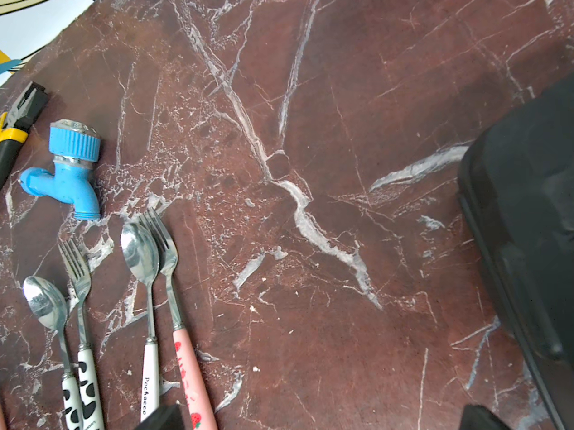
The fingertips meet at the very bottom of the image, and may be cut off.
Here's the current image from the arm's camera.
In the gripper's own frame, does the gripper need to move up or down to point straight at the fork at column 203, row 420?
Move the gripper down.
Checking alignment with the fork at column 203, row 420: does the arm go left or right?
Left!
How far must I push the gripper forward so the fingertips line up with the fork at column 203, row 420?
Roughly 3.1 inches ahead of the tips.
